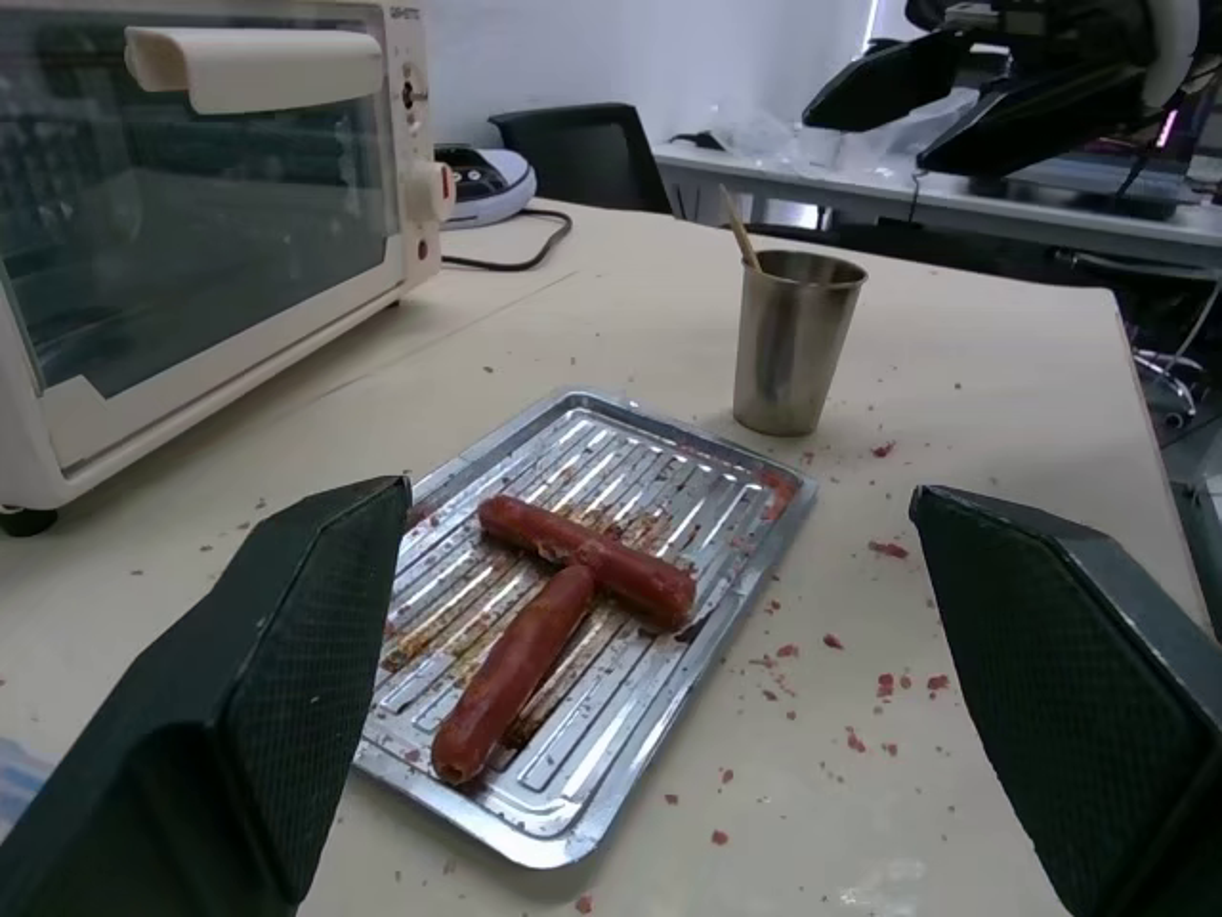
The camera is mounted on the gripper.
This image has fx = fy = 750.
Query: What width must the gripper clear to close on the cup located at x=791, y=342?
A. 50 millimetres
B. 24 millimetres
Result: A
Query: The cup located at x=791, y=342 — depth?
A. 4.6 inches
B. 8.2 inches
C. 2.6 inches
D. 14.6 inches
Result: D
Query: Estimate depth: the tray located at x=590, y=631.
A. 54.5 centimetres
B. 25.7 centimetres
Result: B
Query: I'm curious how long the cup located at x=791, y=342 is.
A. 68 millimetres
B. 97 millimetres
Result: B
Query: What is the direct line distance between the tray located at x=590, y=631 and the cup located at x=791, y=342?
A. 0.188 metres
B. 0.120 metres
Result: A
